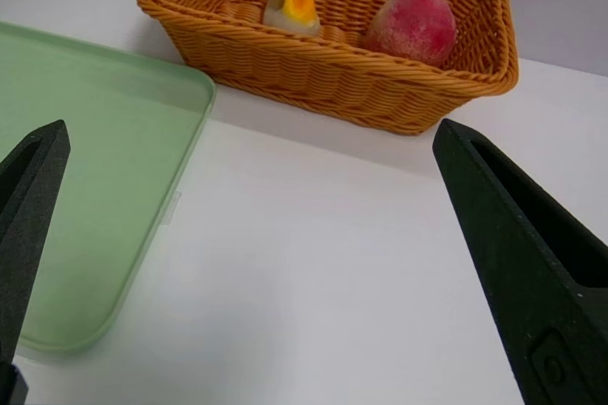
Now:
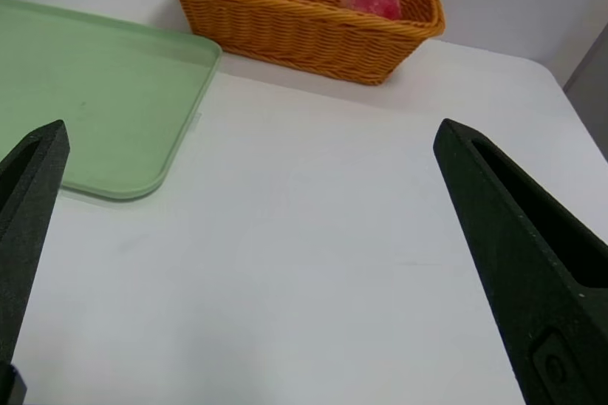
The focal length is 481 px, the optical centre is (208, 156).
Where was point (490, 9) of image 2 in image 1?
[578, 19]
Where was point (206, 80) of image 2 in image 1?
[195, 133]
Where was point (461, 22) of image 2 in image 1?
[535, 33]
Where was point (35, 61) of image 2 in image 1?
out of view
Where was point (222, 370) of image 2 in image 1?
out of view
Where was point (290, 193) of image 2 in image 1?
[287, 330]
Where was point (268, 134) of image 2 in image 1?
[266, 225]
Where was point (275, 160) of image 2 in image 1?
[271, 270]
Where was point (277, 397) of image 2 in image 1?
out of view
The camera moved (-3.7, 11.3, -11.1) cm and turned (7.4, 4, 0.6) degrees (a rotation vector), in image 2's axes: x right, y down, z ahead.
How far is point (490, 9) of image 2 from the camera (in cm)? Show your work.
In image 1: (578, 19)
Lens distortion: small
Without the rotation = (578, 19) rotated by (-7.4, -4, -0.6) degrees = (517, 86)
Disparity in y = 86 - 9 = 77 px
Pixels from centre = 86 - 156 = -70 px
Depth = (focal length * move down - pixels from centre * move ahead) / disparity = (481 * 11.3 - (-70) * (-11.1)) / 77 = (5435.3 - 777) / 77 = 4658.3 / 77 = 60.5 cm
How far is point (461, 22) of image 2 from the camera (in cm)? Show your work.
In image 1: (535, 33)
Lens distortion: small
Without the rotation = (535, 33) rotated by (-7.4, -4, -0.6) degrees = (480, 98)
Disparity in y = 98 - 22 = 76 px
Pixels from centre = 98 - 156 = -58 px
Depth = (focal length * move down - pixels from centre * move ahead) / disparity = (481 * 11.3 - (-58) * (-11.1)) / 76 = (5435.3 - 643.8) / 76 = 4791.5 / 76 = 63.0 cm
